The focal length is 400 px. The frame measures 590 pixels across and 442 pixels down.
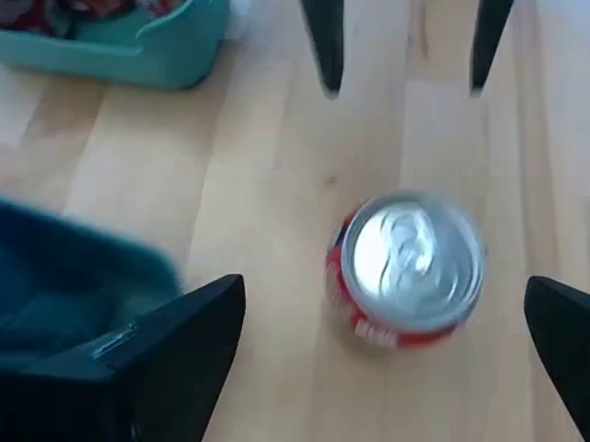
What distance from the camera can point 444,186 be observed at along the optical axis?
28.8 cm

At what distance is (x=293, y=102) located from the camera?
31.7 cm

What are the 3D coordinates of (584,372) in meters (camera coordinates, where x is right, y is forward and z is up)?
(0.059, 0.074, -0.031)

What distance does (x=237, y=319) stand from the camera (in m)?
0.103

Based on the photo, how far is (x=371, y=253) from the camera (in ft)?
0.486

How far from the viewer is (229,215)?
0.940ft

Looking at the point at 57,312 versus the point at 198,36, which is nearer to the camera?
the point at 57,312

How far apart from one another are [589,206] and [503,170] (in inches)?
2.75

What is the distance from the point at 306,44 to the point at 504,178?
19.5cm

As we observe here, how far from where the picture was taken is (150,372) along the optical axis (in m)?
0.067

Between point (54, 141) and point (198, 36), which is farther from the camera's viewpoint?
point (54, 141)

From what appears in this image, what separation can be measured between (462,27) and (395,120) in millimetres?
120

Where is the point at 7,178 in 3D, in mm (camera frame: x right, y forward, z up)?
(-203, 303, 30)

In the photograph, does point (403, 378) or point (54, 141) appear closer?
point (403, 378)

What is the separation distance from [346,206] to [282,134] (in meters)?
0.076

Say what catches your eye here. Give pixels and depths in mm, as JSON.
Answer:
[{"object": "can", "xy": [409, 265], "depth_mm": 146}]

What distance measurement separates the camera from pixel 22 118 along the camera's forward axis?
32.0cm

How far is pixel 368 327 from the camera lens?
0.486 feet
